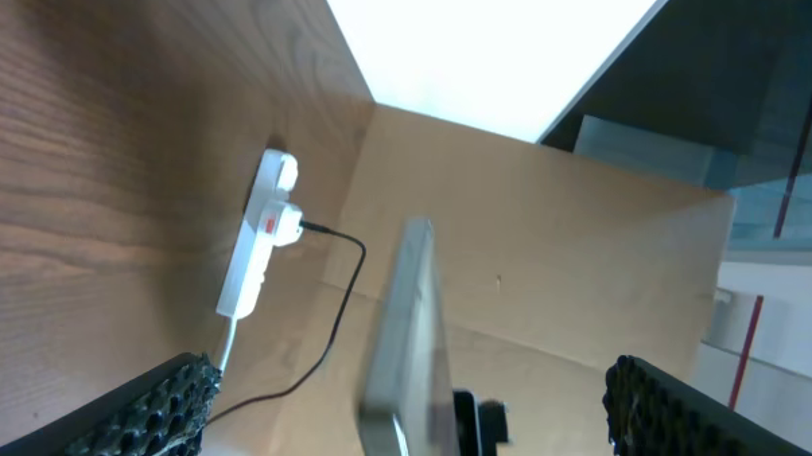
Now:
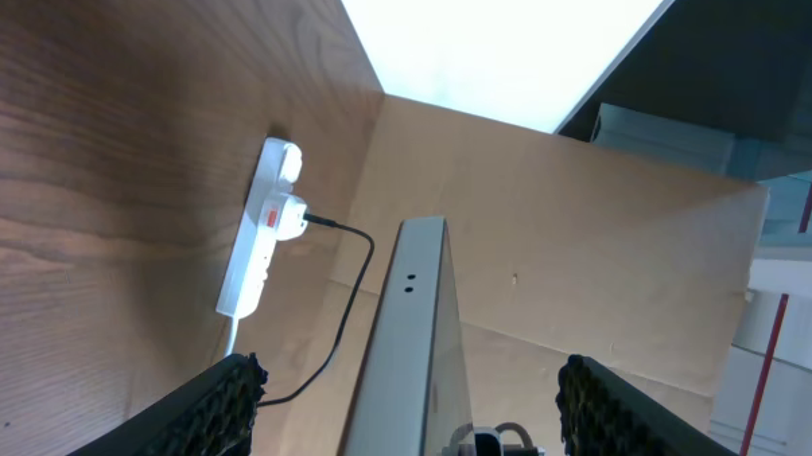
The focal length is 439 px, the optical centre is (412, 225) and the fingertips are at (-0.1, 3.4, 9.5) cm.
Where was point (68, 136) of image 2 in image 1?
[96, 156]
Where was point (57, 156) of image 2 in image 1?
[86, 174]
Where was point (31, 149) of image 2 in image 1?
[66, 169]
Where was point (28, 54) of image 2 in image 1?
[69, 88]
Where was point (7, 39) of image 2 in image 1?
[52, 76]
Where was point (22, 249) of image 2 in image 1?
[55, 257]
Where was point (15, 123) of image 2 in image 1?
[54, 147]
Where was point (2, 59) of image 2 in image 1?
[47, 93]
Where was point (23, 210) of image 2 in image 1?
[58, 223]
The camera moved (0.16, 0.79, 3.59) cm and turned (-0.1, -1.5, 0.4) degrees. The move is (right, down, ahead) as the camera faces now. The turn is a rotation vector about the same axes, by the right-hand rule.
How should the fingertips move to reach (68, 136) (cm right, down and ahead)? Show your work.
Same point in image 1: (96, 156)
Lens distortion: small
With the camera's turn undone = (96, 156) rotated by (0.1, 1.5, -0.4) degrees = (113, 159)
Parallax in x = 113 − 68 = 45 px
Pixels from centre = 113 − 412 = -299 px
Depth = (focal length × move right − pixels from centre × move ahead) ÷ parallax = (439 × 0.16 − (-299) × 3.59) ÷ 45 = (70.24 − (-1073.41)) ÷ 45 = 1143.65 ÷ 45 = 25.4 cm
Right of the camera ≈ -20.3 cm
Down from the camera ≈ -5.2 cm
Offset = (right, down, depth) − fingertips = (-20.3, -5.2, 25.4) − (-0.1, 3.4, 9.5) = (-20.2, -8.6, 15.9) cm
If I closed now, would that point be between the fingertips? no
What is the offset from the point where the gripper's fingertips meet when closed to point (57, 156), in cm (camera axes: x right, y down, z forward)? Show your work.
Same point in image 1: (86, 174)
Lens distortion: small
With the camera's turn undone = (86, 174) rotated by (0.1, 1.5, -0.4) degrees = (103, 176)
Parallax in x = 103 − 57 = 46 px
Pixels from centre = 103 − 412 = -309 px
Depth = (focal length × move right − pixels from centre × move ahead) ÷ parallax = (439 × 0.16 − (-309) × 3.59) ÷ 46 = (70.24 − (-1109.31)) ÷ 46 = 1179.55 ÷ 46 = 25.6 cm
Right of the camera ≈ -21.0 cm
Down from the camera ≈ -4.1 cm
Offset = (right, down, depth) − fingertips = (-21.0, -4.1, 25.6) − (-0.1, 3.4, 9.5) = (-20.9, -7.5, 16.1) cm
If I closed now, would that point be between the fingertips? no
